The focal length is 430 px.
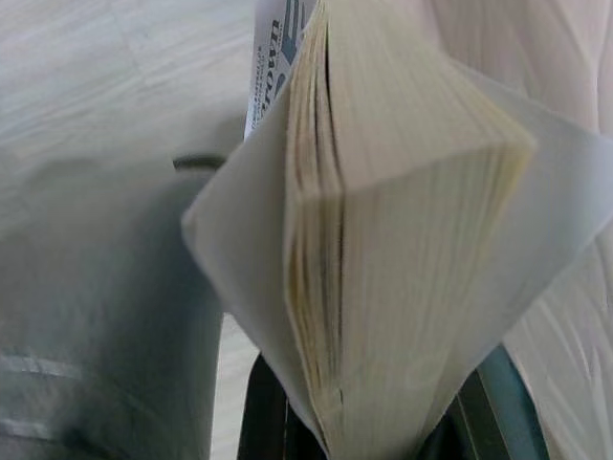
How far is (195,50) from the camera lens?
60.6cm

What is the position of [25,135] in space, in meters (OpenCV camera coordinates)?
(-0.408, -0.138, 0.626)

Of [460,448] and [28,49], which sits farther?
[28,49]

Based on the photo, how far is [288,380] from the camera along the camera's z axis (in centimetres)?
6.4

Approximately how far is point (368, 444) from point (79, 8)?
70.1cm

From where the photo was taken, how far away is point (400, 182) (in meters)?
0.058

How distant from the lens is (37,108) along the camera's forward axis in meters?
0.617

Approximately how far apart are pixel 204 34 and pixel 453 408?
2.098 feet

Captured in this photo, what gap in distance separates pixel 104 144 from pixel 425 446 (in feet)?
2.204

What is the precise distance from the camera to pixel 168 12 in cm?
59.1

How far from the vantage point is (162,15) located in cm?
59.2

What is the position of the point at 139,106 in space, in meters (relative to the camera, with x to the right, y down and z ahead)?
(-0.243, -0.181, 0.623)

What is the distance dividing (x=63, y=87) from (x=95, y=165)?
115 millimetres

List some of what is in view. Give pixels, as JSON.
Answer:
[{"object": "thick book", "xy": [399, 259]}]

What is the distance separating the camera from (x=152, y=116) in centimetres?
62.7

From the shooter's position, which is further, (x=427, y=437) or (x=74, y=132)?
(x=74, y=132)

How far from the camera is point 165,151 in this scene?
2.101ft
